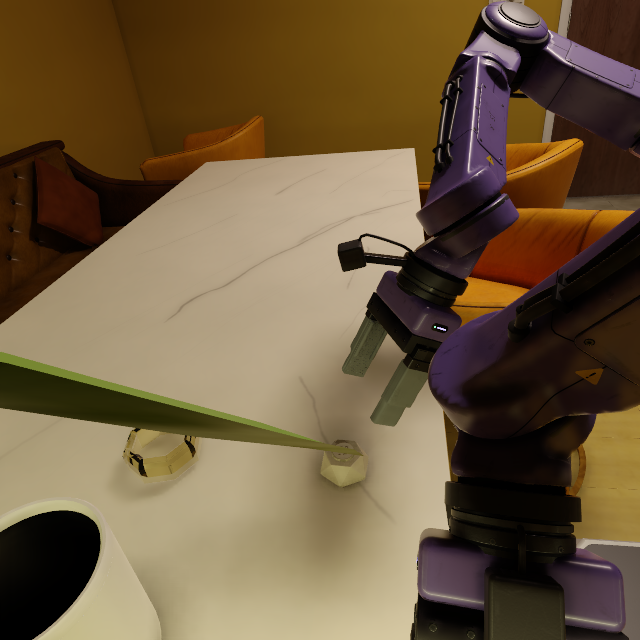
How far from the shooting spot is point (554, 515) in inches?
9.04

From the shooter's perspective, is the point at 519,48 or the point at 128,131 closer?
the point at 519,48

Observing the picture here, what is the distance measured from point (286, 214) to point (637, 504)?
125.3 centimetres

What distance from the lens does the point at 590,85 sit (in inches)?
23.06

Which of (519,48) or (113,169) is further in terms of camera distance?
(113,169)

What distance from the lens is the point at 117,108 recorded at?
9.967 ft

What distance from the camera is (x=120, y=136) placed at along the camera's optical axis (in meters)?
3.068

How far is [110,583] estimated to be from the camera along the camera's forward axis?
13.38 inches

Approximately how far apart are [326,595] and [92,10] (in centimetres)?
342.4

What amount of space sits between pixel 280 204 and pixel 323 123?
80.89 inches

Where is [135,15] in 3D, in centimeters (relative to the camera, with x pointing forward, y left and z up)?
(301.1, 117.3, 193.6)

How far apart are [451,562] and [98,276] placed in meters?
1.064

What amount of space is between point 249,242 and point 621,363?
1.048 meters

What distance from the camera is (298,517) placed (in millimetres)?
513

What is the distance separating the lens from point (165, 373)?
0.757m

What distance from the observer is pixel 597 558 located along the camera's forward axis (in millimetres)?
235

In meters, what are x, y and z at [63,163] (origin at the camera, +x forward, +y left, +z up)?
(2.186, 1.184, 0.723)

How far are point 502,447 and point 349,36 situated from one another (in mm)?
3216

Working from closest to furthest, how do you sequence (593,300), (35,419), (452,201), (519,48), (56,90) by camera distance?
(593,300)
(452,201)
(519,48)
(35,419)
(56,90)

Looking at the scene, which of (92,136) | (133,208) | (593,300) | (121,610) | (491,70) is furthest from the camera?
(92,136)

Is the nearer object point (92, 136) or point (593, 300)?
point (593, 300)

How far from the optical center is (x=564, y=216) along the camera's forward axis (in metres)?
1.291

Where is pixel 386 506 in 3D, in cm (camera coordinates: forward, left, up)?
(51.4, -7.2, -20.2)
